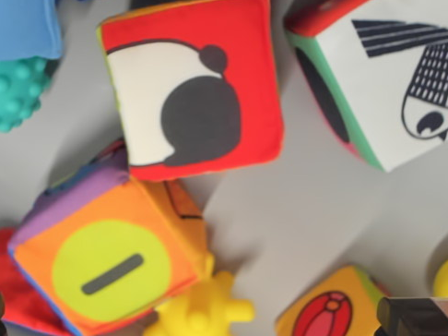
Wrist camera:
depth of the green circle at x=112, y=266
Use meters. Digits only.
0.253
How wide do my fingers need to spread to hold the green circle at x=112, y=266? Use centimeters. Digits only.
6.4
